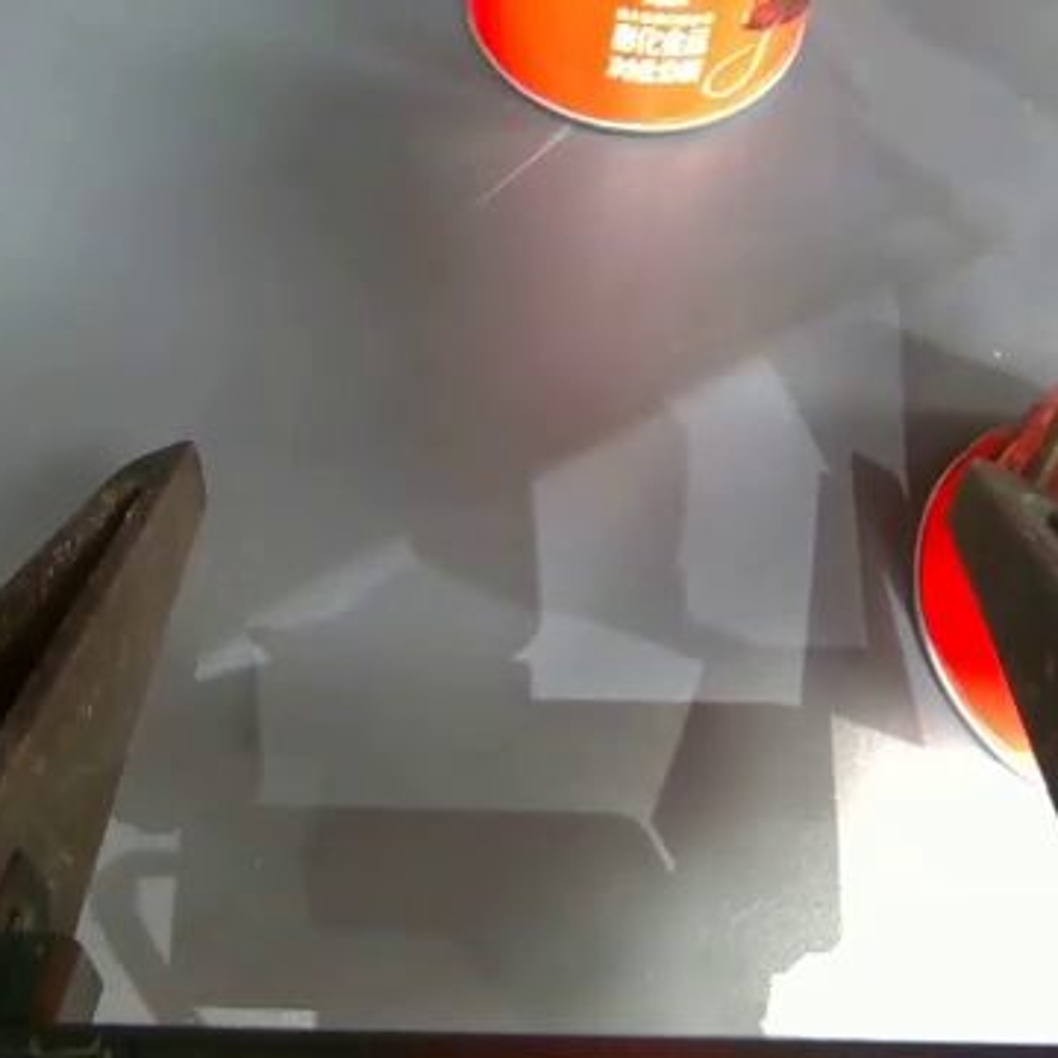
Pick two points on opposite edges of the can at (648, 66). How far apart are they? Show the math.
Physical span: about 5.7 cm
Opposite edges: (495, 66), (789, 66)
Span in the image = 789 - 495 = 294 px
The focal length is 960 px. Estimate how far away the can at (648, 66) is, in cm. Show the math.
Distance = focal length * physical span / span in the image = 960 * 5.7 / 294 = 18.6 cm
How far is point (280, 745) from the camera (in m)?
0.150
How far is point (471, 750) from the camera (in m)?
0.150
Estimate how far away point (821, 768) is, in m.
0.151
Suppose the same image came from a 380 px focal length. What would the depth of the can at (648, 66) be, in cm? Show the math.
Distance = focal length * physical span / span in the image = 380 * 5.7 / 294 = 7.4 cm
